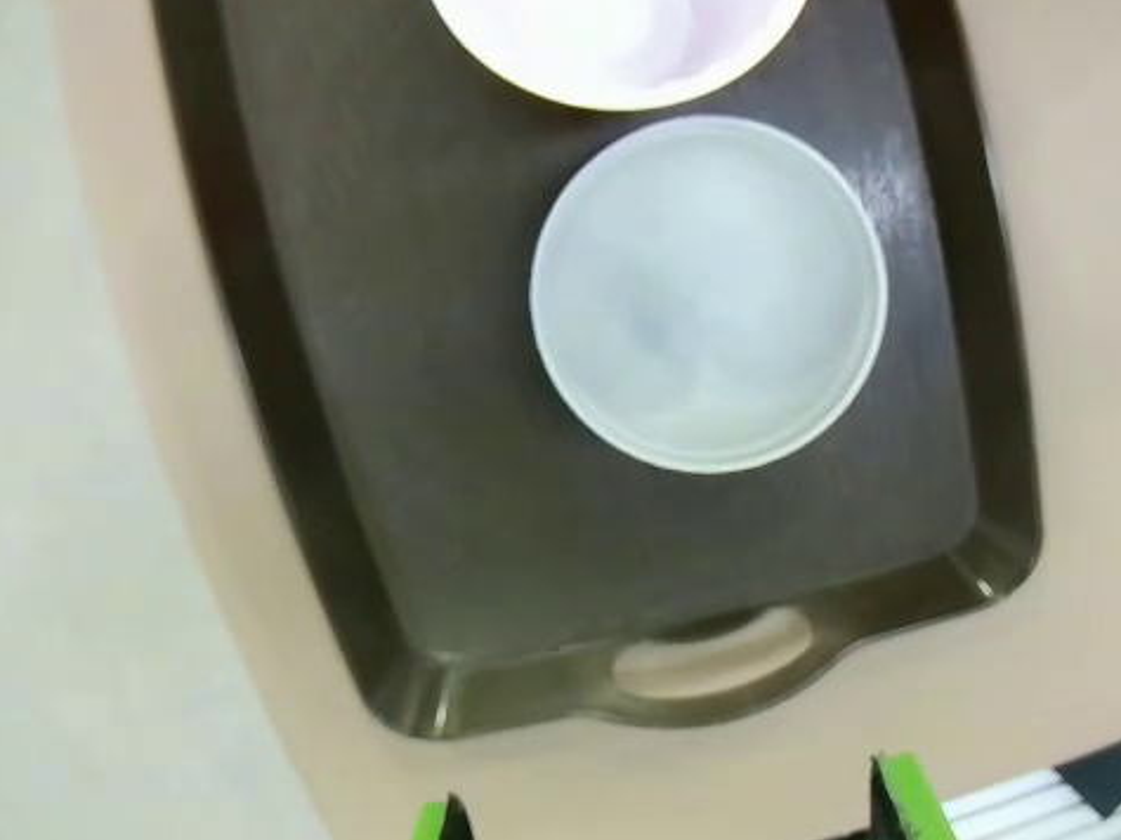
Input: Tell me the width of the bowl at column 711, row 267 in the real world.
Output: 124 millimeters.
Input: What's the depth of the tray in this frame?
Output: 344 millimeters.
Input: Tell me the distance between the bowl at column 711, row 267 and the tray at column 510, row 574.
Output: 145 millimeters.
Input: Let me know the depth of the bowl at column 711, row 267.
Output: 296 millimeters.
